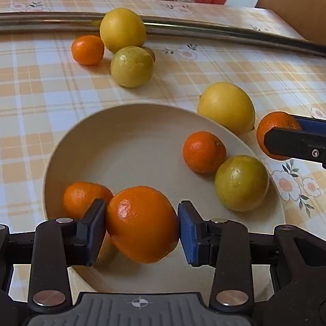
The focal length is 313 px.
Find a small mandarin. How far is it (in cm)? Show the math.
Position in the image: (87, 50)
Edge pixels: (71, 50), (104, 50)
Size in the image = 104 - 71 = 33 px
True size ≈ 3.8 cm
Depth = focal length * true size / size in the image = 313 * 3.8 / 33 = 36.0 cm
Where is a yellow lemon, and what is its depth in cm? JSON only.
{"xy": [226, 107], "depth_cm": 29.7}
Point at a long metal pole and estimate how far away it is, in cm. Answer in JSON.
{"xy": [0, 22], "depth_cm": 35.0}
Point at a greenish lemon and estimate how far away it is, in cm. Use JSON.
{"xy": [242, 182], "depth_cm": 23.6}
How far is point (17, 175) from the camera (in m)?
0.238
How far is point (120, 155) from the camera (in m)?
0.271
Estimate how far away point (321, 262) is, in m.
0.074
